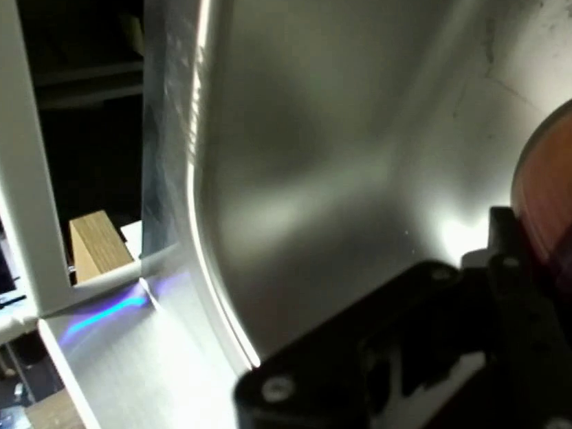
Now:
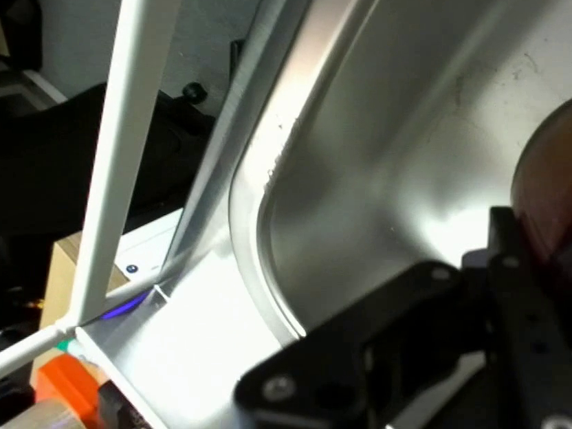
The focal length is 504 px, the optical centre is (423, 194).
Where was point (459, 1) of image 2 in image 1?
out of view
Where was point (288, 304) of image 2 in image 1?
[242, 322]
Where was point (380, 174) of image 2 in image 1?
[387, 156]
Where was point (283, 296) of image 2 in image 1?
[236, 310]
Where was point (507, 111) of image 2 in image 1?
[558, 67]
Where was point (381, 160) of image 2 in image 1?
[386, 137]
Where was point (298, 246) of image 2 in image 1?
[263, 244]
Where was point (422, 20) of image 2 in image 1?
out of view
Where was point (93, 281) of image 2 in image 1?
[35, 269]
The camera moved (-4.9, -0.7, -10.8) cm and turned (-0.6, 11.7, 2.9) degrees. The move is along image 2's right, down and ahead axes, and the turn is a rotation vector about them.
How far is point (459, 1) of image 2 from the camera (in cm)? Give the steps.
Match in image 1: out of view, so can't triangulate
Depth by eye ≈ 30.1 cm
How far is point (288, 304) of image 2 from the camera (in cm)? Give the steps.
Match in image 1: (242, 322)
Lens distortion: small
Without the rotation = (242, 322) rotated by (0.6, -11.7, -2.9) degrees = (123, 342)
Parallax in x = 123 - 288 = -165 px
Pixels from centre = 123 - 423 = -300 px
Depth = (focal length * move right - pixels from centre * move ahead) / parallax = (504 * (-4.9) - (-300) * (-10.8)) / (-165) = (-2469.6 - 3240) / (-165) = -5709.6 / (-165) = 34.6 cm
